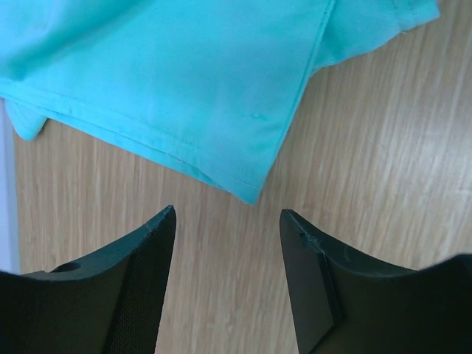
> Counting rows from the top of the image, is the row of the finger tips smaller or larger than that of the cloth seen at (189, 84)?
larger
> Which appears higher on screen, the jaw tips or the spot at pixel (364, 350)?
the jaw tips
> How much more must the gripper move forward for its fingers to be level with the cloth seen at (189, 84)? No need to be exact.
about 10 cm
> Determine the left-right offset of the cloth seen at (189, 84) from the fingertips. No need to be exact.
3 cm left
